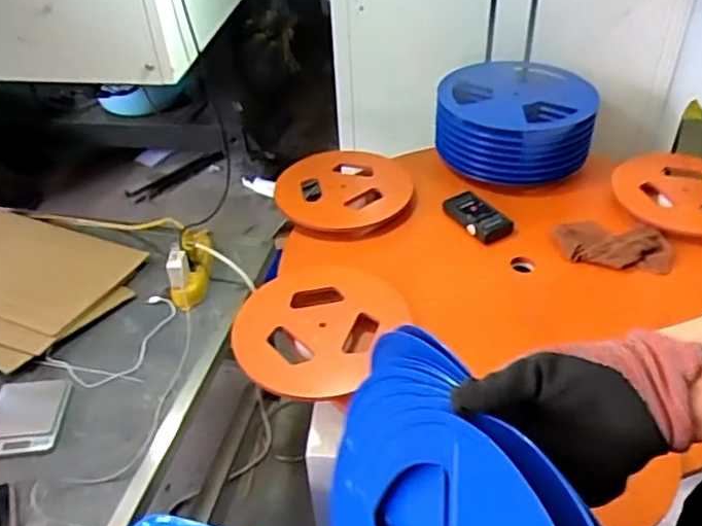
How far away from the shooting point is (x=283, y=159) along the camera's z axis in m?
2.435

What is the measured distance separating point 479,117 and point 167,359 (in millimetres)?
726

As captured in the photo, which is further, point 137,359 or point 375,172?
point 375,172

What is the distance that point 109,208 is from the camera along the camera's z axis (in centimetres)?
224.3

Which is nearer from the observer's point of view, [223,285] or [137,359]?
[137,359]

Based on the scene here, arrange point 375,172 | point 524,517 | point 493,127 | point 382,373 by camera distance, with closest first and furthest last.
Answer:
point 524,517
point 382,373
point 493,127
point 375,172

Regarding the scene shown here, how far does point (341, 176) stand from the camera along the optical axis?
4.343ft

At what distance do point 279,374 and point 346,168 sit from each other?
57.6cm

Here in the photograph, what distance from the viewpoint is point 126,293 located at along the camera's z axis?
1202mm

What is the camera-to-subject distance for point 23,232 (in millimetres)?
1309

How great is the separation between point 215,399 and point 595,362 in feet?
4.318

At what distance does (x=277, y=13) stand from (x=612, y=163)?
1.174 m

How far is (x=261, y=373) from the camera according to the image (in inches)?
36.25

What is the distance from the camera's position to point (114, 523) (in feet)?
2.844

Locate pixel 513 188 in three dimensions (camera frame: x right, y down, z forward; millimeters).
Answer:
(331, -151, 1301)

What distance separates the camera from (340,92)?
1713 millimetres

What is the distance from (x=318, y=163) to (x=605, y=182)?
1.936 feet

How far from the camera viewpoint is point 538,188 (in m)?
1.299

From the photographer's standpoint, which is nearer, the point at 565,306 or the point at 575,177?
the point at 565,306

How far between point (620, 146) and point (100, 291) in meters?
1.217

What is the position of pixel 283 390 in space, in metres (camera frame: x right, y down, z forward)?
(-0.095, 0.180, 0.909)

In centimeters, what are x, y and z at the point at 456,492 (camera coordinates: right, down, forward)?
(5.7, 12.3, 34.3)

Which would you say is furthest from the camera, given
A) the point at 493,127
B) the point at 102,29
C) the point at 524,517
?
the point at 493,127
